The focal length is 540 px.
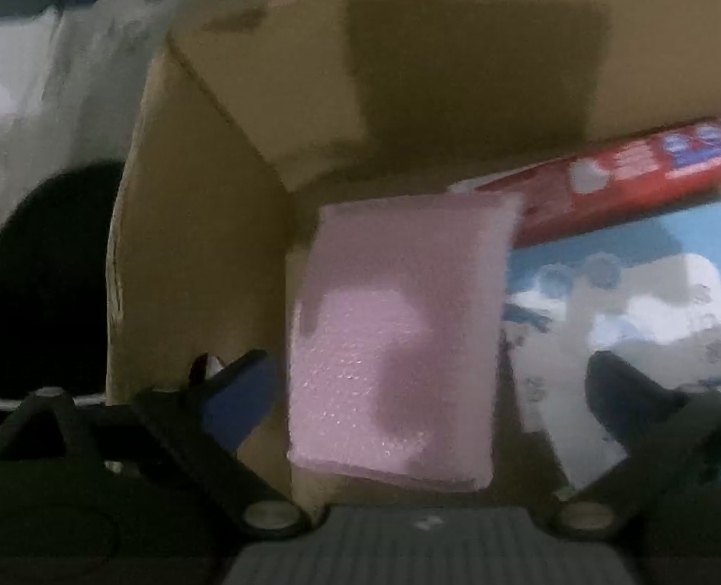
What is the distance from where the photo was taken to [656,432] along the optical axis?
0.078 meters

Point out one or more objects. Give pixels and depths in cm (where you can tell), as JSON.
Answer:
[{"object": "folded pink cloth", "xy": [400, 333]}, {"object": "red tube", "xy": [628, 168], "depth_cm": 23.5}, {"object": "open cardboard box", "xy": [479, 32], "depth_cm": 19.5}]

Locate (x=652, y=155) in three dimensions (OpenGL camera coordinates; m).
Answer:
(0.145, 0.067, -0.232)

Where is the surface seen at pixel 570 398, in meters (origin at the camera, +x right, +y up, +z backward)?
(0.094, -0.050, -0.227)

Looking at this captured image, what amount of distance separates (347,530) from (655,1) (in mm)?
225

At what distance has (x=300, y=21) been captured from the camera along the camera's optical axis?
18.7 centimetres

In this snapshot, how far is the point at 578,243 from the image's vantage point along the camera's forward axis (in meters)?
0.238

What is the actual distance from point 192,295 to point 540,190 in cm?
17.0

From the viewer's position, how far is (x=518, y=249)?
0.815 feet

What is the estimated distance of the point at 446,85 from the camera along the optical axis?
0.224 meters

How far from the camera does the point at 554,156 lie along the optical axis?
0.269 m

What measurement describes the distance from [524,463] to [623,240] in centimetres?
11.6

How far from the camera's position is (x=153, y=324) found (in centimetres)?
19.1

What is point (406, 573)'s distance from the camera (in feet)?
0.181

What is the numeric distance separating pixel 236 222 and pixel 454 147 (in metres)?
0.118

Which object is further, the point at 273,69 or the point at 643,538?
the point at 273,69

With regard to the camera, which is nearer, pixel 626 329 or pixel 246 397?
pixel 246 397

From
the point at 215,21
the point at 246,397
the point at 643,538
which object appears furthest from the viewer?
the point at 215,21
